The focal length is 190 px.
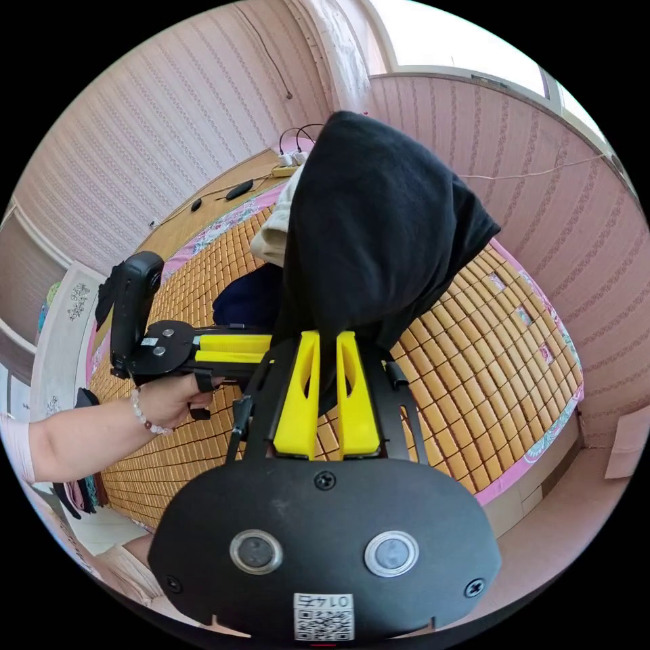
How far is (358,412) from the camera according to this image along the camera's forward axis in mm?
69

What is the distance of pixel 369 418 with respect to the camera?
0.067 m

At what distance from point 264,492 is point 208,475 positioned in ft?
0.063

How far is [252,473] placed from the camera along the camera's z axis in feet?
0.143

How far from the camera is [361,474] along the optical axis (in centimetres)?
4.4

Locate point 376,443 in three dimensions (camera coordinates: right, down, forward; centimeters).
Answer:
(1.8, 4.0, 5.9)

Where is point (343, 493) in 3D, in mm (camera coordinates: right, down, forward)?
(5, 44, 40)

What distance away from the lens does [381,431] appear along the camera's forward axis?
63 millimetres

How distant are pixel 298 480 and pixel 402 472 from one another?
0.099ft

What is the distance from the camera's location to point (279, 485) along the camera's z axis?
4.1 cm

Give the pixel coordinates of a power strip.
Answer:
(285, 172)

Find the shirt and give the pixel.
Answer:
(379, 223)

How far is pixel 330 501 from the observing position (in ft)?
0.124

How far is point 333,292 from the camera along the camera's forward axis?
0.100 meters
